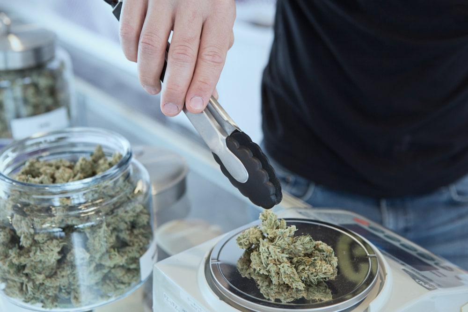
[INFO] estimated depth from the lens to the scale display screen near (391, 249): 55.2 centimeters
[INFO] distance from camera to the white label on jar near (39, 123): 82.9 centimeters
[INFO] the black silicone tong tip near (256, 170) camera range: 50.0 centimeters
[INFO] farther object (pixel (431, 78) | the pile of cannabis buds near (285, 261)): Pixel (431, 78)
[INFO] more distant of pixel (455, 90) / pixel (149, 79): Pixel (455, 90)
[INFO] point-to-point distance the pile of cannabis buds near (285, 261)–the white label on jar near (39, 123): 43.6 centimeters
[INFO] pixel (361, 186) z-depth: 82.3 centimeters
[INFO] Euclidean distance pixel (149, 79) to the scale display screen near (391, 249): 22.6 centimeters
